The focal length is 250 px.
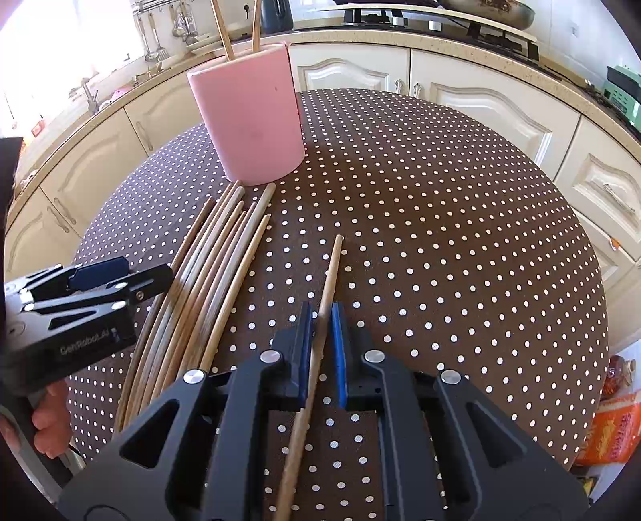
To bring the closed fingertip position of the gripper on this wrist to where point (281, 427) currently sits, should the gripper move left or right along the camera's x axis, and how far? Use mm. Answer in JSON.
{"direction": "left", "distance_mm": 21}

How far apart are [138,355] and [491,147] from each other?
37.8cm

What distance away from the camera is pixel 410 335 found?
0.399ft

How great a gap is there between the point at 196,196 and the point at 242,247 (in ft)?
0.30

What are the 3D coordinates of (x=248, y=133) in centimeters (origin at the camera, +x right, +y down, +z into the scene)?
(-5.6, -8.7, 17.1)

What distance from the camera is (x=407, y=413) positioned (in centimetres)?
5.1

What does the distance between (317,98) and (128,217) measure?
0.997 feet

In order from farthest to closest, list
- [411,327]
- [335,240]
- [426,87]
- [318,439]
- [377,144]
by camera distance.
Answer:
[426,87] > [377,144] > [335,240] > [411,327] > [318,439]

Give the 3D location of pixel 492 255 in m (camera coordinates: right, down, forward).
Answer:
(0.118, 0.006, 0.142)

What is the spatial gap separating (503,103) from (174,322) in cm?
63.8

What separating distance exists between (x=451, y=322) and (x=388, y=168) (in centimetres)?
13.9

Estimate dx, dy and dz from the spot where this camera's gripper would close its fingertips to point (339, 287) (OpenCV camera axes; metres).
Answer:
(0.009, -0.013, 0.014)

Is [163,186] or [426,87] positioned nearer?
[163,186]

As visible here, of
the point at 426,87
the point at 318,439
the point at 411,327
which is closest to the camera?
the point at 318,439

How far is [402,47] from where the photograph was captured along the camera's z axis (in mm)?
404

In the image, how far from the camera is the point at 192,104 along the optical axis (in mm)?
801

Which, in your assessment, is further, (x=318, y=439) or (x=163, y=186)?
(x=163, y=186)

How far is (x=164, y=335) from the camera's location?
0.13m

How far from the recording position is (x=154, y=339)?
4.88 inches

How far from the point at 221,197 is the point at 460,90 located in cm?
54.1

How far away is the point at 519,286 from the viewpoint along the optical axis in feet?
0.41

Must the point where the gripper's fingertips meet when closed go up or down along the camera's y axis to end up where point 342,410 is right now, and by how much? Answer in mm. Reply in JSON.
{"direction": "down", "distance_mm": 44}

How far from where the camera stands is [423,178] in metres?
0.19

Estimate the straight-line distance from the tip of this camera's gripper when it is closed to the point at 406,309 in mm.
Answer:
47

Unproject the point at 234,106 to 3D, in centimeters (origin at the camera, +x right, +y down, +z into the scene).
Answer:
(-6.2, -10.1, 15.1)

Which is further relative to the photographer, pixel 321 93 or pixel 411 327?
pixel 321 93

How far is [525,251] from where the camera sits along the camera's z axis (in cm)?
14.0
